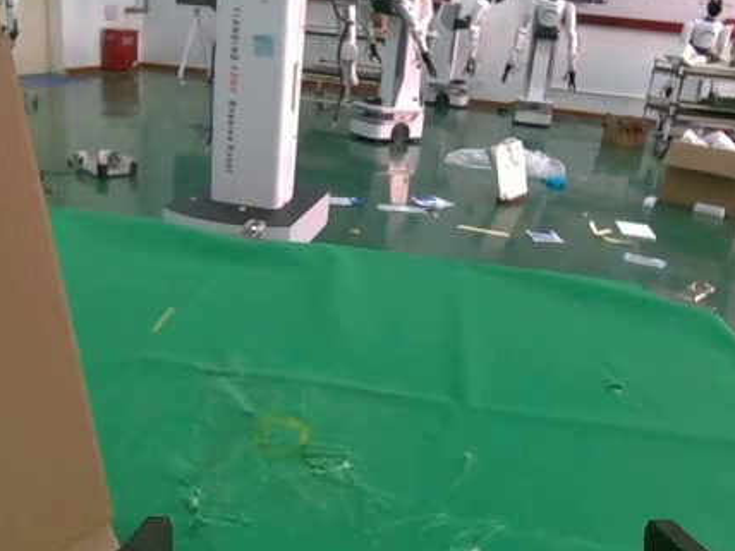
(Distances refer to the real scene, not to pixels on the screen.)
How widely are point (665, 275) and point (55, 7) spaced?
5306 mm

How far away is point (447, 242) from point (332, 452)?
265.4 cm

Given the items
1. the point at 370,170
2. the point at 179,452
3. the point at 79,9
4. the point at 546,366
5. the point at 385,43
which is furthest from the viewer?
the point at 79,9

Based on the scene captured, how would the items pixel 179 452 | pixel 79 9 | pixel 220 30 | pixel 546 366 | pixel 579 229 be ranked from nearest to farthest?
1. pixel 179 452
2. pixel 546 366
3. pixel 220 30
4. pixel 579 229
5. pixel 79 9

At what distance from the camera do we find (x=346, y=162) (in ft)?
14.012

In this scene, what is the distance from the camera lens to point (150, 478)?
411 mm

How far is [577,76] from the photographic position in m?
6.082

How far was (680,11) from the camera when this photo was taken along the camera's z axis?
5759 mm

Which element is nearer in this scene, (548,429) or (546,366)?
(548,429)

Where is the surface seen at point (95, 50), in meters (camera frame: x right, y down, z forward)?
(-2.480, -2.051, 6.010)

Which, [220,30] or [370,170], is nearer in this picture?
[220,30]

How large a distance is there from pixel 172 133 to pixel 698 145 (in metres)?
3.222

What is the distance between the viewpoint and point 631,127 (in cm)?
552.8

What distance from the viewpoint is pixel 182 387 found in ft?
1.668

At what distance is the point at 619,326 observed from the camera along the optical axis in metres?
0.681

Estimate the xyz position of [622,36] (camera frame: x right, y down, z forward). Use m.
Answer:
(2.263, -2.120, 5.917)

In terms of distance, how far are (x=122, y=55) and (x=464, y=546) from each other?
6.663 meters

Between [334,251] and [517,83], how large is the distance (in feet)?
19.053

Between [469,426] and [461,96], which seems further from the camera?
[461,96]

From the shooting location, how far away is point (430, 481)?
0.433 meters

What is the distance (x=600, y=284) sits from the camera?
2.568 ft

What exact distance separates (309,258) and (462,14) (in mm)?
5678

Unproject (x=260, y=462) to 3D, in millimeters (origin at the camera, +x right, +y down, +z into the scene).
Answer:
(-69, 120, 433)
